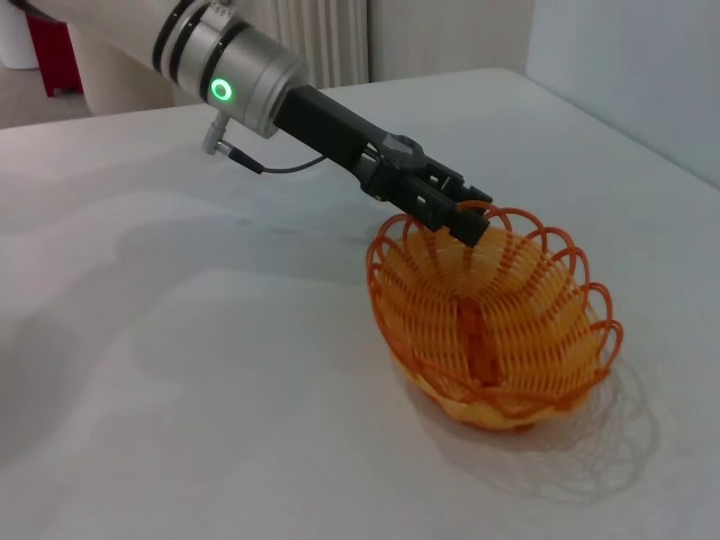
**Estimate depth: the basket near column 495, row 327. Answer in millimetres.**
Around 386 mm

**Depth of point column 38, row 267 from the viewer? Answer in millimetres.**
Around 468 mm

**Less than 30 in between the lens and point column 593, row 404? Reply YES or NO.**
YES

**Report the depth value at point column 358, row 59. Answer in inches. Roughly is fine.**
Around 75 in

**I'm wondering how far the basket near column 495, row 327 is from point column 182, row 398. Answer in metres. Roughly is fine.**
Around 0.17 m

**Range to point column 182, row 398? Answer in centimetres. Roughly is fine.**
Around 36 cm

